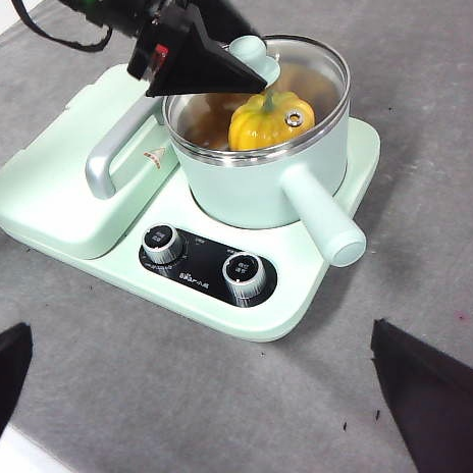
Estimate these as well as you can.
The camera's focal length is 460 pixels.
Query: If you stood behind the camera looking the way it points, which hand would be on the side of the lid: right or left?
A: right
B: left
Result: A
Query: If something struck the lid on its left as seen in the photo, would the lid move toward the middle or the edge of the frame?
A: the middle
B: the edge
Result: B
Query: Would a line sliding down from the top of the photo reach the lid before the steamer?
A: yes
B: no
Result: A
